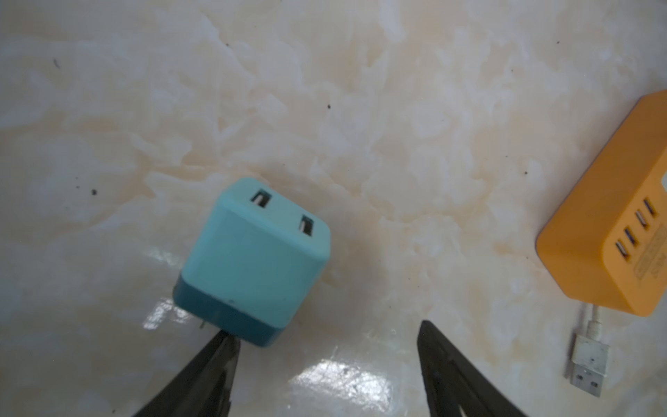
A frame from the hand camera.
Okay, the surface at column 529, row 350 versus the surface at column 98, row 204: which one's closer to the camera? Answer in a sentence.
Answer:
The surface at column 98, row 204 is nearer.
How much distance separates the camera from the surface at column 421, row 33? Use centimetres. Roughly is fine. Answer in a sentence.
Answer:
It's about 13 cm away.
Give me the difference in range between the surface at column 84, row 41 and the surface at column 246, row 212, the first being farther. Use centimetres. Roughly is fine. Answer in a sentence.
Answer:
The surface at column 84, row 41 is 3 cm farther back.
